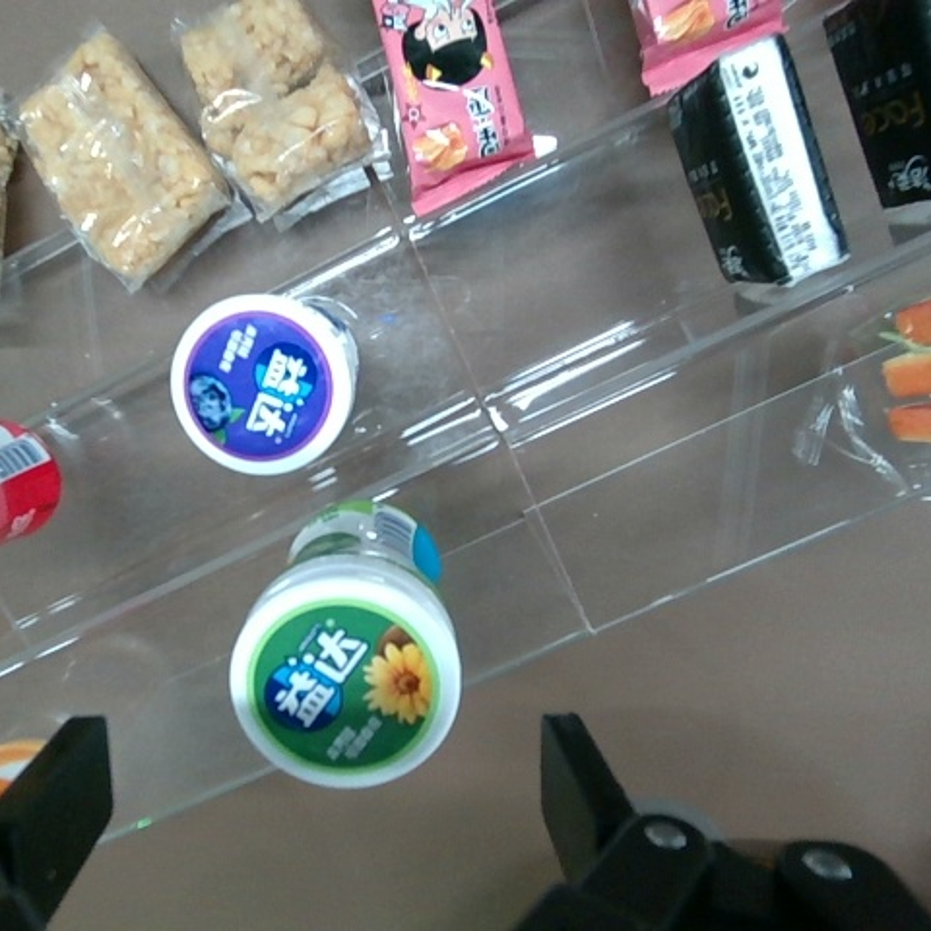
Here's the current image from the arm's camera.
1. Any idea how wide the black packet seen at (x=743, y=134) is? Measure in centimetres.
approximately 4.3 centimetres
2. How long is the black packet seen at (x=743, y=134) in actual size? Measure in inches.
approximately 2.8 inches
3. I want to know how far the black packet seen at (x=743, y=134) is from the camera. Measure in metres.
approximately 0.228 metres
